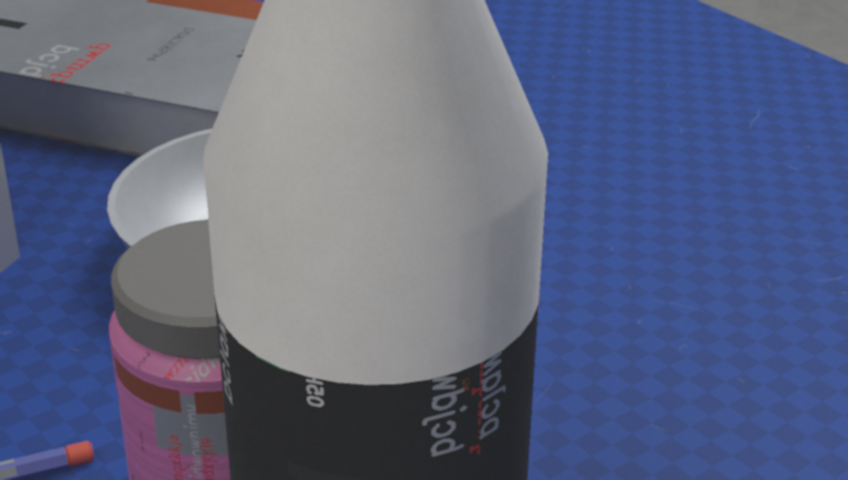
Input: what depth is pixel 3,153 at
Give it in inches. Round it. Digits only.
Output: 27
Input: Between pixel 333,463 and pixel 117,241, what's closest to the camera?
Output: pixel 333,463
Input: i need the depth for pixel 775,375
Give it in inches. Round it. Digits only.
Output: 22
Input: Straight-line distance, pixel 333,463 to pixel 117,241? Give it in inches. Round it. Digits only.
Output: 13
